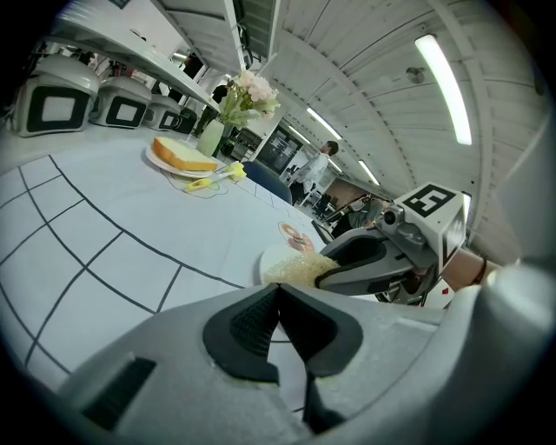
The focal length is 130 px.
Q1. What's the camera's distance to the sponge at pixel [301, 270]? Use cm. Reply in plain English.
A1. 13 cm from the camera.

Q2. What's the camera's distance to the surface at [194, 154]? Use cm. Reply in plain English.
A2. 24 cm from the camera.

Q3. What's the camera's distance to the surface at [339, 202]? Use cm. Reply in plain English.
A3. 450 cm from the camera.

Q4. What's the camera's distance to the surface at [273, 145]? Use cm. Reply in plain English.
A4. 424 cm from the camera.

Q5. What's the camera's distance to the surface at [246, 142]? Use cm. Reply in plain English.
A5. 418 cm from the camera.

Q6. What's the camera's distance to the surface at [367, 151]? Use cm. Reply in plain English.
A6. 325 cm from the camera.

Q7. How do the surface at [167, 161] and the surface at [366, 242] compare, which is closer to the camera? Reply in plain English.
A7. That's the surface at [366, 242].

